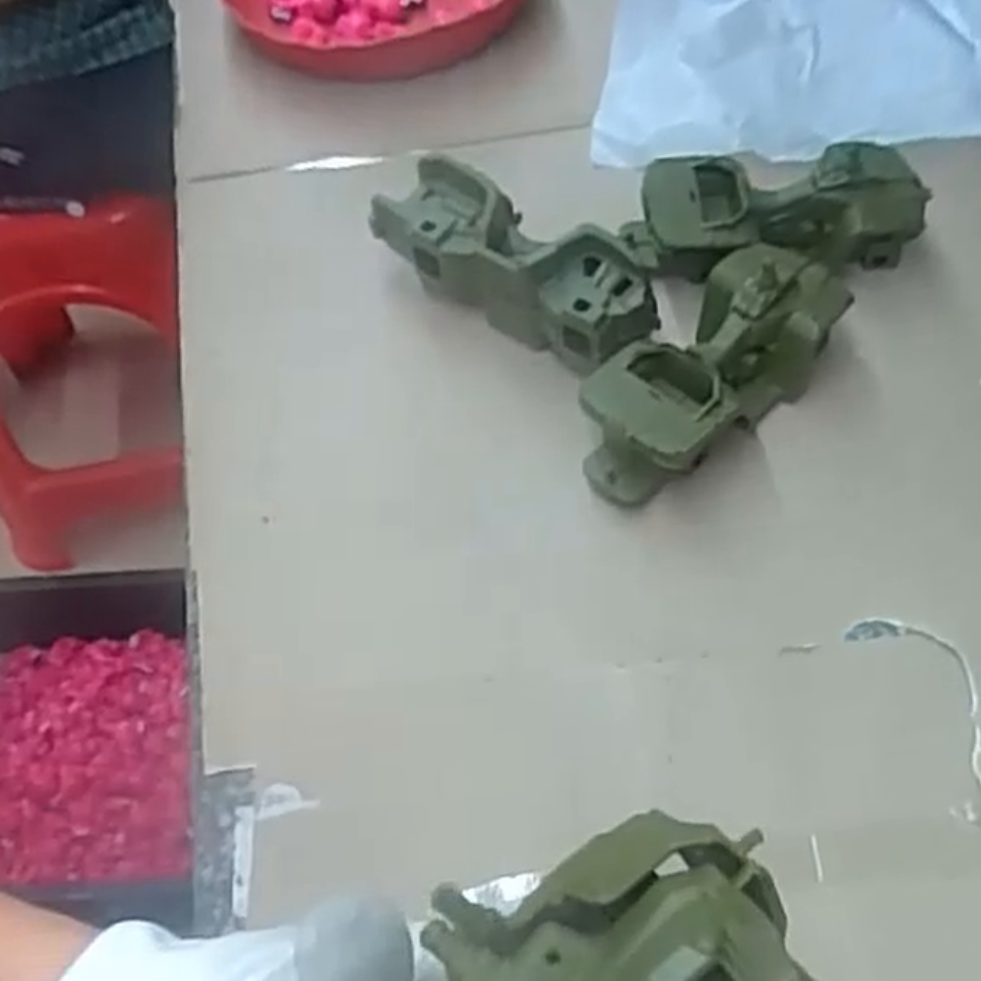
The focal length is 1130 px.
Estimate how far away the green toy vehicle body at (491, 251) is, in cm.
68.8
